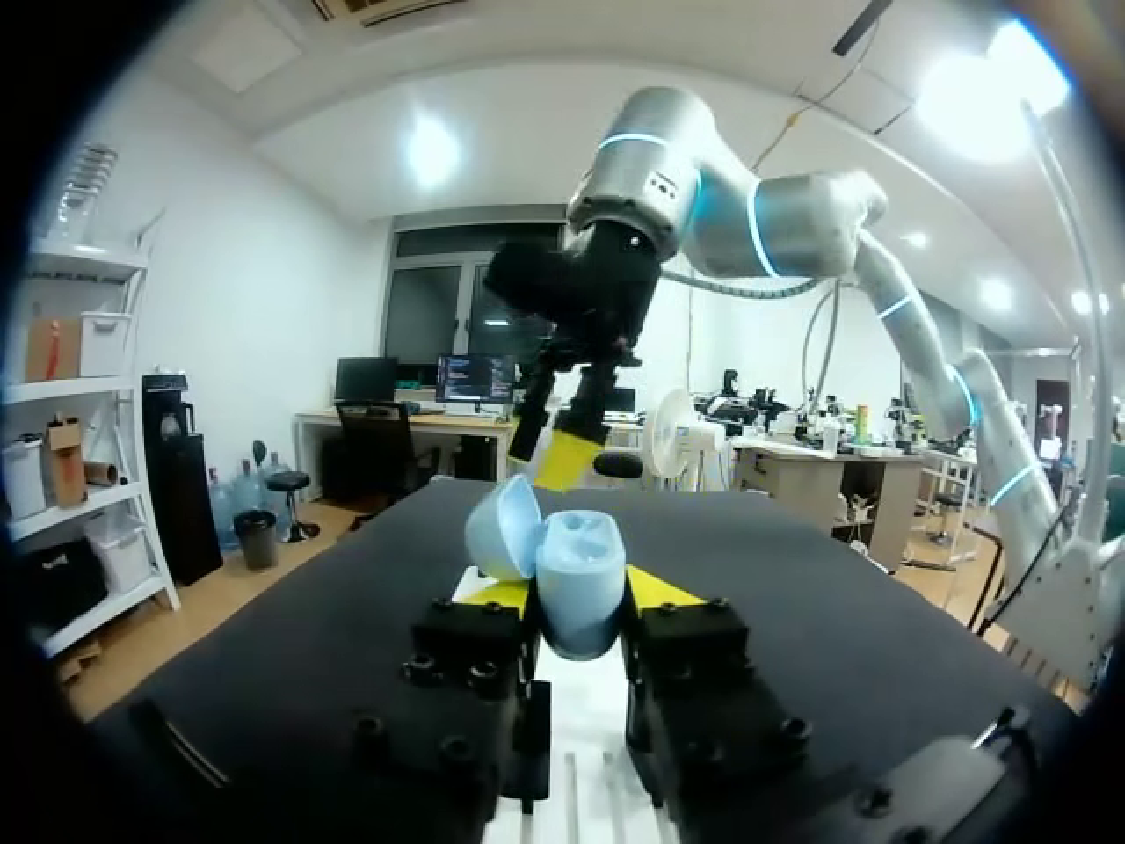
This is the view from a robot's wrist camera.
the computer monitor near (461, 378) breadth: 12.6 in
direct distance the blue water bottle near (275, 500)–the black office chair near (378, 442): 32.2 in
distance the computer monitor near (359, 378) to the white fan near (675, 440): 88.5 in
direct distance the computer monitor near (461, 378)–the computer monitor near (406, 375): 35.3 in
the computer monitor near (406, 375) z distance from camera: 115.6 in
